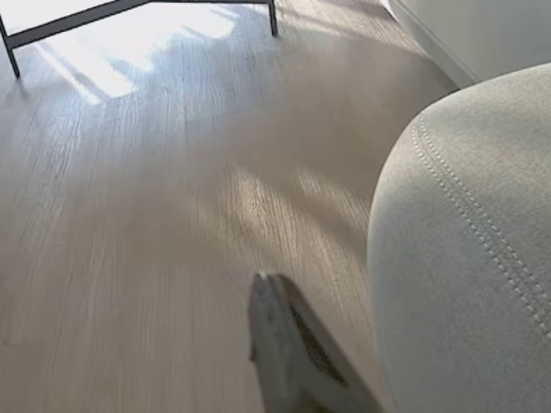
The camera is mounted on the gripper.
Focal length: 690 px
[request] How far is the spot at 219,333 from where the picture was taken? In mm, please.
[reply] ~855 mm.
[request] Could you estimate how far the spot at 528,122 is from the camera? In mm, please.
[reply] ~463 mm.
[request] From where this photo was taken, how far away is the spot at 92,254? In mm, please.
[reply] ~1032 mm.
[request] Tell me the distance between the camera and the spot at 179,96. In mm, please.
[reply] ~1496 mm.
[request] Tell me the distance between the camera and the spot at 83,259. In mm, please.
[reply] ~1022 mm.
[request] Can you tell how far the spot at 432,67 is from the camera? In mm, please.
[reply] ~1413 mm.
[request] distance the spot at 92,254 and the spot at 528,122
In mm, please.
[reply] ~725 mm.
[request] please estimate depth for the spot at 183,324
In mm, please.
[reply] ~876 mm.
